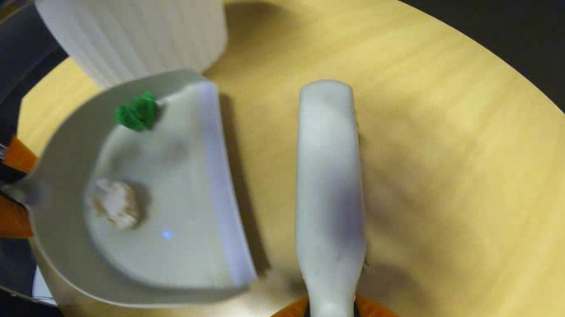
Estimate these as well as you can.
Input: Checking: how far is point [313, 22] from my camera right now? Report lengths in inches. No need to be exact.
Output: 13 inches
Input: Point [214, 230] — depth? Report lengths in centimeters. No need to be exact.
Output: 20 centimeters
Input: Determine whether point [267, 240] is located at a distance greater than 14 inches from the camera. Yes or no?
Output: no
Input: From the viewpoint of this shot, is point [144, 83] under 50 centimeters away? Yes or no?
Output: yes
